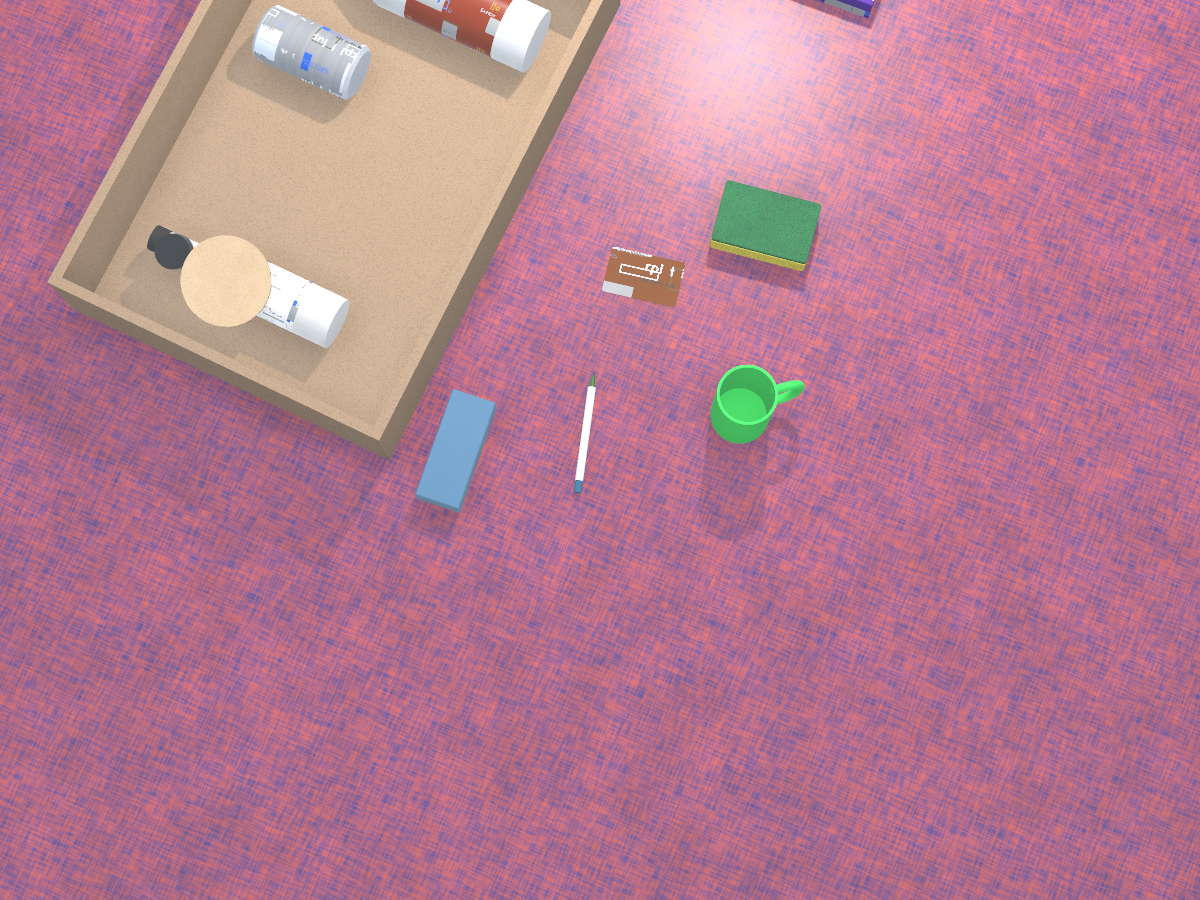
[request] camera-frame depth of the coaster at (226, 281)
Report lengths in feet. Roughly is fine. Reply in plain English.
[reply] Relative to the camera, the coaster at (226, 281) sits at a depth of 7 ft.
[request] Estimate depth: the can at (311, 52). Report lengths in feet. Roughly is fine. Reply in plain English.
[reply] The can at (311, 52) is at a depth of 8 ft.
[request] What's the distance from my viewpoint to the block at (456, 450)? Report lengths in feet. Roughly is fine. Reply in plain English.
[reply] The block at (456, 450) is at a depth of 7 ft.
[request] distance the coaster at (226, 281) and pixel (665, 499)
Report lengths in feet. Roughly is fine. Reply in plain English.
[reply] Straight-line distance, the coaster at (226, 281) to pixel (665, 499): 2 ft.
